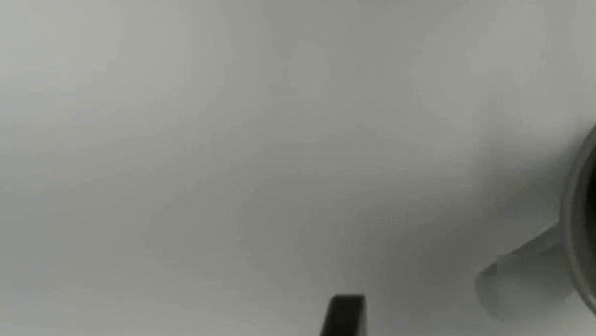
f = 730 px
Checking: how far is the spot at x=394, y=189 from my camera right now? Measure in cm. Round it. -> 35 cm.
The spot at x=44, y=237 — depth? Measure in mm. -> 421 mm.
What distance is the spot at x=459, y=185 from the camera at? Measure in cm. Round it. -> 33 cm.
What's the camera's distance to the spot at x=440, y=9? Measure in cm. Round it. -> 33 cm.
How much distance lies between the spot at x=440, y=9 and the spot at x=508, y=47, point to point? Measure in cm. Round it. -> 4 cm.
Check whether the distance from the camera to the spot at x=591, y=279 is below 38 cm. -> Yes.
